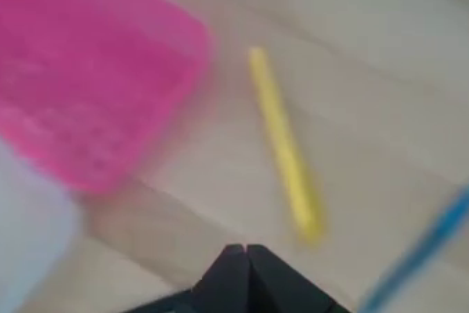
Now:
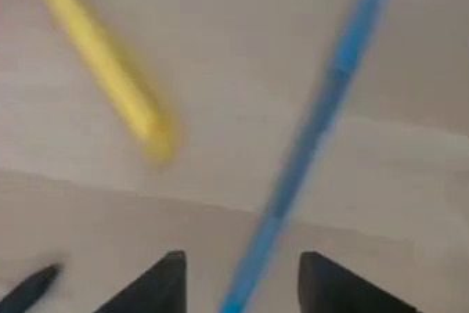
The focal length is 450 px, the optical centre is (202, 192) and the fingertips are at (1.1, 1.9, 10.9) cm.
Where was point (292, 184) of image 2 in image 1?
[386, 291]
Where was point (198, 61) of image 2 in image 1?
[349, 192]
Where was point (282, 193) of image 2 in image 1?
[378, 294]
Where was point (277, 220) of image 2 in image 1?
[370, 311]
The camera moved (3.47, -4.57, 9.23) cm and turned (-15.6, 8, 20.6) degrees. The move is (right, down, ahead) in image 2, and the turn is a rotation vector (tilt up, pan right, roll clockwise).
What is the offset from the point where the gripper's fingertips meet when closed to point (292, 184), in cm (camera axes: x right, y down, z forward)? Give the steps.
In image 1: (386, 291)
Lens distortion: small
With the camera's turn undone = (386, 291) rotated by (15.6, -8, -20.6) degrees = (317, 111)
Shift in y = 111 - 184 = -73 px
Pixels from centre = 111 - 192 = -81 px
Depth = (focal length * move down - pixels from centre * move ahead) / shift = (450 * (-4.57) - (-81) * 9.23) / (-73) = (-2056.5 - (-747.63)) / (-73) = -1308.87 / (-73) = 17.9 cm
Right of the camera = (x - centre x) * depth / focal length = (292 - 202) * 17.9 / 450 = 3.6 cm
Down from the camera = (y - centre y) * depth / focal length = (184 - 192) * 17.9 / 450 = -0.3 cm
From the fingertips = (right, down, depth) - fingertips = (3.6, -0.3, 17.9) - (1.1, 1.9, 10.9) = (2.5, -2.2, 7.0) cm
Between the fingers? no
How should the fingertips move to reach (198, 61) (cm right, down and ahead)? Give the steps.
In image 1: (349, 192)
Lens distortion: small
With the camera's turn undone = (349, 192) rotated by (15.6, -8, -20.6) degrees = (257, 29)
Shift in x = 257 - 198 = 59 px
Pixels from centre = 257 - 202 = 55 px
Depth = (focal length * move right - pixels from centre * move ahead) / shift = (450 * 3.47 - 55 * 9.23) / 59 = (1561.5 - 507.65) / 59 = 1053.85 / 59 = 17.9 cm
Right of the camera = (x - centre x) * depth / focal length = (198 - 202) * 17.9 / 450 = -0.2 cm
Down from the camera = (y - centre y) * depth / focal length = (61 - 192) * 17.9 / 450 = -5.2 cm
From the fingertips = (right, down, depth) - fingertips = (-0.2, -5.2, 17.9) - (1.1, 1.9, 10.9) = (-1.3, -7.1, 7.0) cm
Between the fingers? no
